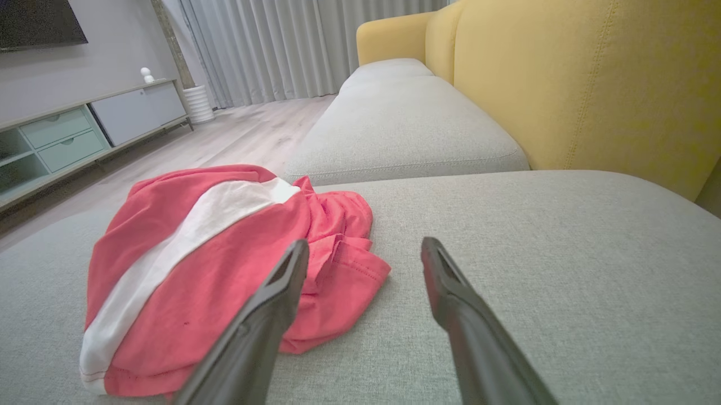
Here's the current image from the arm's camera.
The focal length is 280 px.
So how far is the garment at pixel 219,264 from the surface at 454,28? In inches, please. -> about 64.5 inches
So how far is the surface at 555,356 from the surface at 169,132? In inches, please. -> about 141.4 inches
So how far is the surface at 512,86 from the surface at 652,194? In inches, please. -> about 18.5 inches
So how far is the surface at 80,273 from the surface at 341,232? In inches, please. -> about 13.0 inches
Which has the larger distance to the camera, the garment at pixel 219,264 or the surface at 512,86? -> the surface at 512,86
